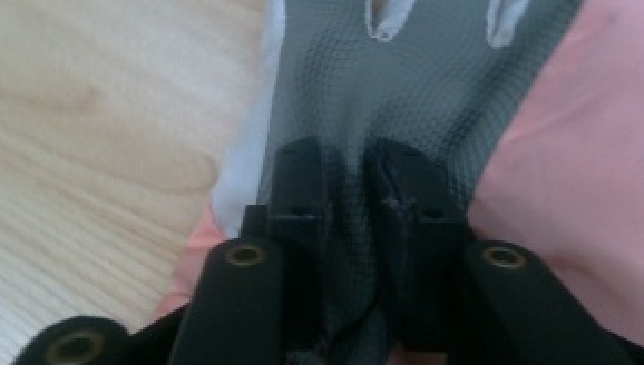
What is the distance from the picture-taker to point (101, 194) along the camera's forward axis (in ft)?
0.411

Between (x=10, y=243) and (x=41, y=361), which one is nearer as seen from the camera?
(x=41, y=361)

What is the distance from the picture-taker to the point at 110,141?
0.129 metres

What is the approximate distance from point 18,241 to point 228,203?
0.194 ft

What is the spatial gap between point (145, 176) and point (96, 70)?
0.036 metres

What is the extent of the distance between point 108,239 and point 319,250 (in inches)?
2.86

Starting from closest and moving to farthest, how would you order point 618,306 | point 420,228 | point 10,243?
1. point 420,228
2. point 618,306
3. point 10,243

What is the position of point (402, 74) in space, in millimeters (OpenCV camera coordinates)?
(19, -27, 119)

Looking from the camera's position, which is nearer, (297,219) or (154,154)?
(297,219)

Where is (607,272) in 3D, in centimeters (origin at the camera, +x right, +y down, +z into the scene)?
(5.6, 1.8, 10.0)

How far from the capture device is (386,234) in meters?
0.086

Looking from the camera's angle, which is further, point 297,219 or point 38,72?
point 38,72

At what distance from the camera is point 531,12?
128 millimetres

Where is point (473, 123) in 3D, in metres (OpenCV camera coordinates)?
(0.036, -0.014, 0.116)

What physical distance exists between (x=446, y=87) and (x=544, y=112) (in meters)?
0.023

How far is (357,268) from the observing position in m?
0.098

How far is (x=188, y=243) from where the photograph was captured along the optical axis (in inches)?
4.77

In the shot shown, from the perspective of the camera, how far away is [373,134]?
0.365ft

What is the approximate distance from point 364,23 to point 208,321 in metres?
0.088

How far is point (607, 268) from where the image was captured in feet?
0.327

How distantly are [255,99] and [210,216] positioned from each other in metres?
0.035

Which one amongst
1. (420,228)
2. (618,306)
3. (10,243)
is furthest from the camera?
(10,243)

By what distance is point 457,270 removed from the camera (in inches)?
2.90
